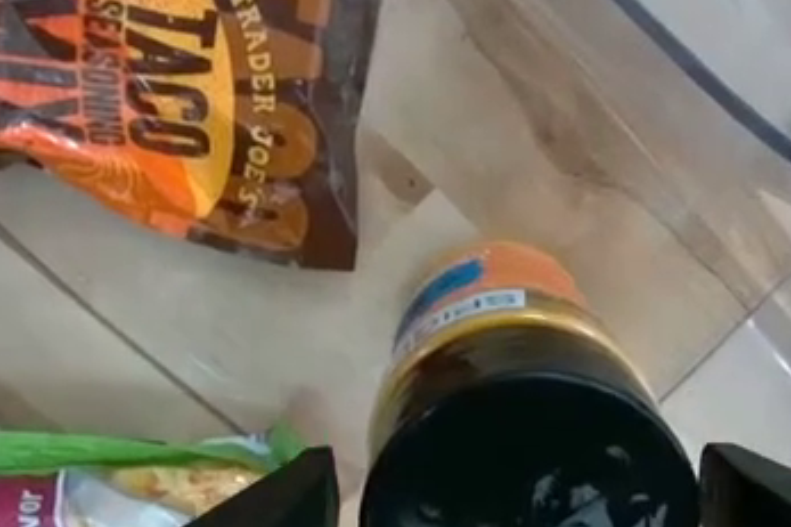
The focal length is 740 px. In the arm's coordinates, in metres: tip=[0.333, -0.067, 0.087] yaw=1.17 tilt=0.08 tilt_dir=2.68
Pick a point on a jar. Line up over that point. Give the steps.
Jar: at (525, 480)
Where the gripper would land: (536, 490)
Offset right in the image ≈ -0.003 m
Offset up in the image ≈ 0.007 m
Image right, in the arm's axes = (cos(yaw), sin(yaw)) = (cos(1.17), sin(1.17)) = (0.390, 0.921)
Image up, in the arm's axes = (-sin(yaw), cos(yaw)) = (-0.921, 0.390)
Move = offset right * image right + offset up * image up = -0.003 * (0.390, 0.921) + 0.007 * (-0.921, 0.390) = (-0.008, 0.000) m
New position = tip + move = (0.333, -0.067) + (-0.008, 0.000) = (0.325, -0.067) m
Length of the move = sqrt((-0.008)^2 + 0.000^2) = 0.008 m
Lined up to begin with (within 0.02 m)? 0.008 < 0.02, so yes
